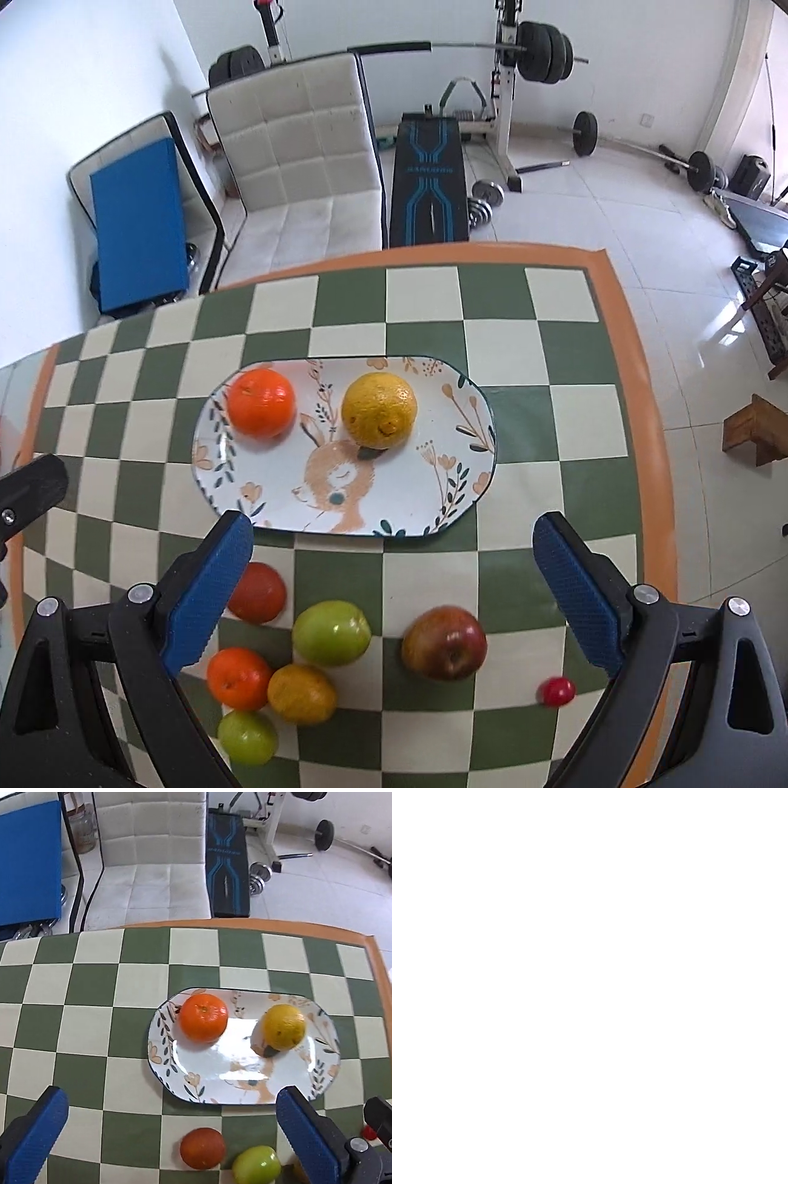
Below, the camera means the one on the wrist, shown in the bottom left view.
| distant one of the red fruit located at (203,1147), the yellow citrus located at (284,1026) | yellow citrus |
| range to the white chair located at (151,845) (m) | 0.923 |
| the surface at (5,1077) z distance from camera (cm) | 32.2 |
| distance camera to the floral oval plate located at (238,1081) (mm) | 347 |
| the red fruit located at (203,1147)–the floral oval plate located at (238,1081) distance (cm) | 10.7 |
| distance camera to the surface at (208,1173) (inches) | 11.6 |
